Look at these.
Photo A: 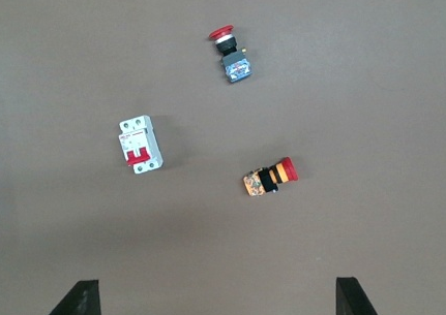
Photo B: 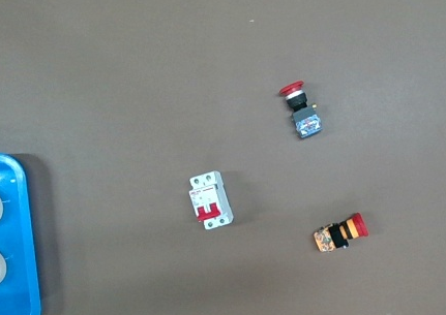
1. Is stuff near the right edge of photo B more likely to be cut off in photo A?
no
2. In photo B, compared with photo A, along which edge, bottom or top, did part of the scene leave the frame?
bottom
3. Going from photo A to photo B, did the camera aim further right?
no
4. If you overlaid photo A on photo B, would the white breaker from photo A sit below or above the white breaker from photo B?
above
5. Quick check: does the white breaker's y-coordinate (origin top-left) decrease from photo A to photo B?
no
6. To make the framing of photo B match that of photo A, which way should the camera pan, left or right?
right
